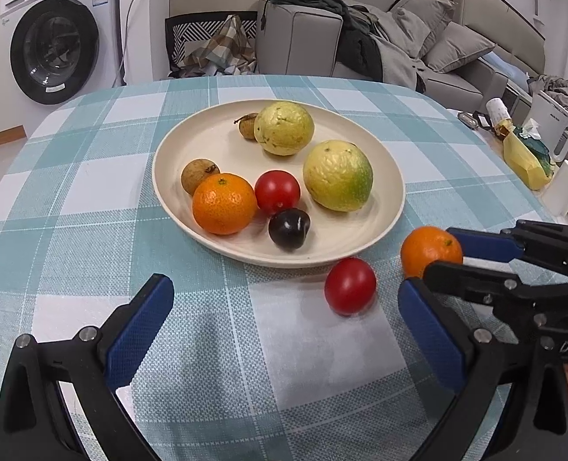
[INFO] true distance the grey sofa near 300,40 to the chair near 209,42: 72.0 centimeters
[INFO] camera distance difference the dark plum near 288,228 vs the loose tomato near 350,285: 2.2 centimeters
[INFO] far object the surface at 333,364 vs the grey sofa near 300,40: the grey sofa near 300,40
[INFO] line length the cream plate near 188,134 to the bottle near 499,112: 80.3 centimeters
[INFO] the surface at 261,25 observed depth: 103.8 centimeters
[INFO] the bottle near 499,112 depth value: 52.8 centimeters
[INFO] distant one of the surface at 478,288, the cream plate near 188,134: the cream plate near 188,134
